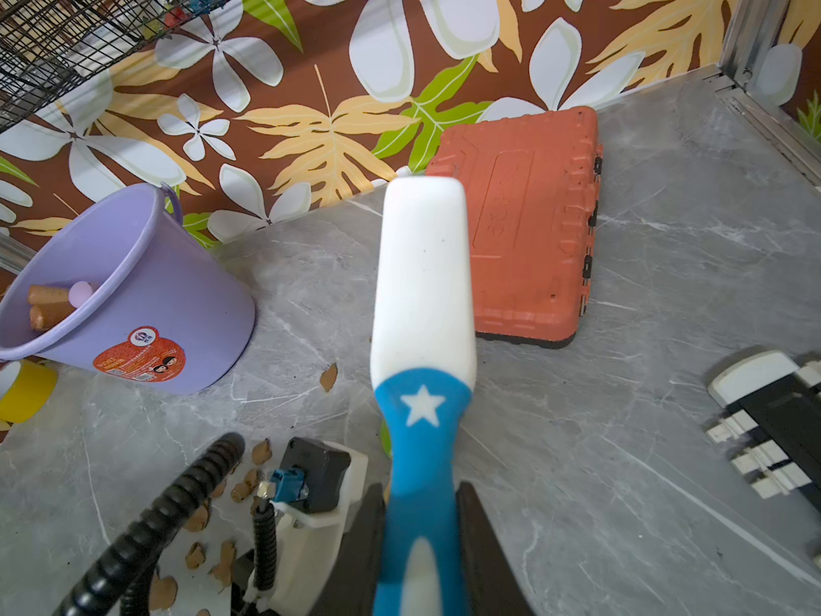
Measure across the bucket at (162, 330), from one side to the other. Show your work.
True span: about 19.9 cm
Edge pixels: (111, 374), (147, 184)
Apparent span = sqrt((147 - 111)^2 + (374 - 184)^2) = 193 px
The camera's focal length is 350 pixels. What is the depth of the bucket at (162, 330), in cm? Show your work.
Depth = focal length * true span / apparent span = 350 * 19.9 / 193 = 36.1 cm
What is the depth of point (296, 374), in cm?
41.5
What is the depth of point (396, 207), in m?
0.139
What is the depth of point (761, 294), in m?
0.285
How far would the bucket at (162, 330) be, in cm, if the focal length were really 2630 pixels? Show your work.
Depth = focal length * true span / apparent span = 2630 * 19.9 / 193 = 271.2 cm
